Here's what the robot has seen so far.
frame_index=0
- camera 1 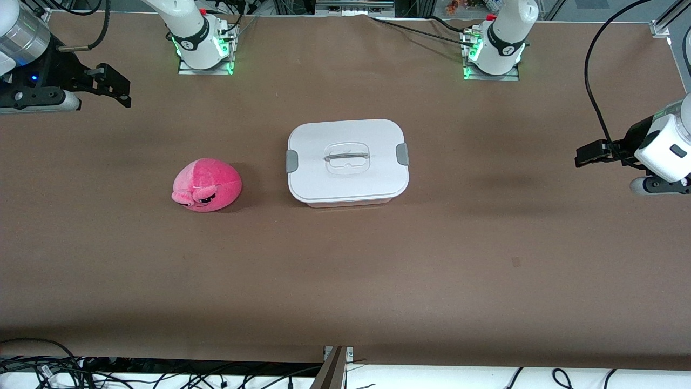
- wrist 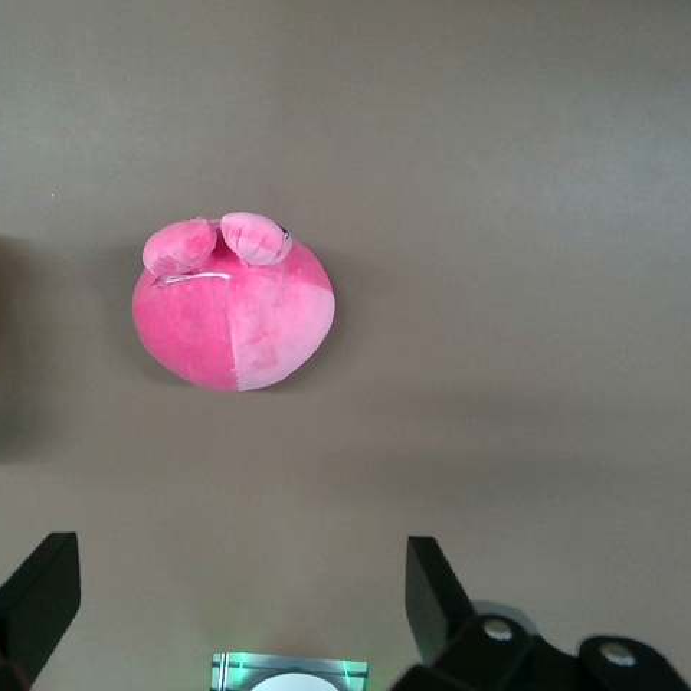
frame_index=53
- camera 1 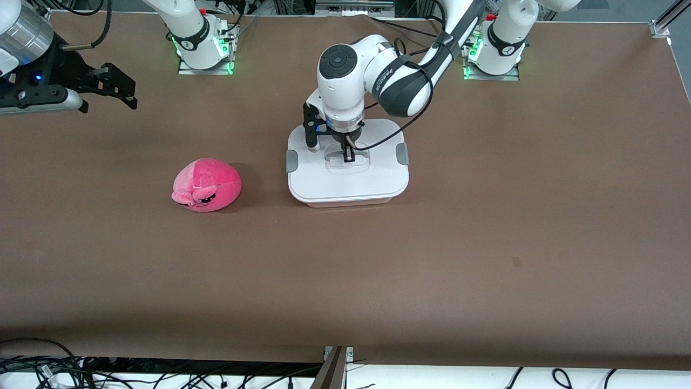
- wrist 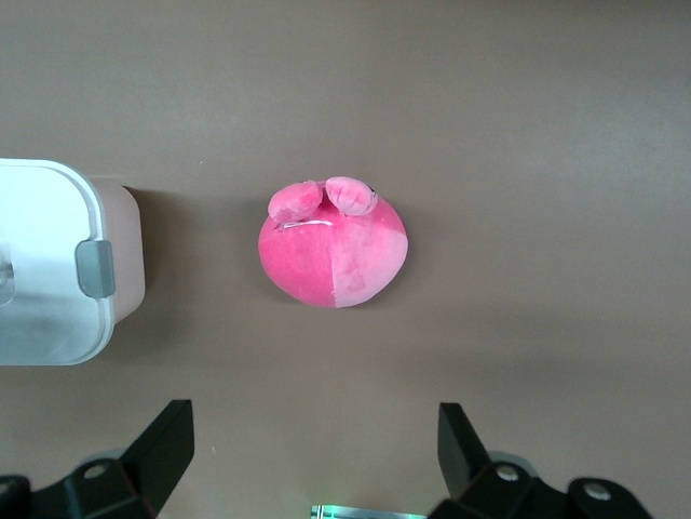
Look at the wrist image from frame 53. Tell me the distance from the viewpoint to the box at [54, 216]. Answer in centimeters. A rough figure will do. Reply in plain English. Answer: About 45 cm.
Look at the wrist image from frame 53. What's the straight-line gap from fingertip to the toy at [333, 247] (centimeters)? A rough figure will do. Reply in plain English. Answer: Around 31 cm to the toy at [333, 247].
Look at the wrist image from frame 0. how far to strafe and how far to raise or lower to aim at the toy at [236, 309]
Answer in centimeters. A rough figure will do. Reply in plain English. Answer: You'd go 3 cm to the left and 6 cm up.
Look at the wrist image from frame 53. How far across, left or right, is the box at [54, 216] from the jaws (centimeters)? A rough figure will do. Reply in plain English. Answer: Maybe 30 cm to the left.
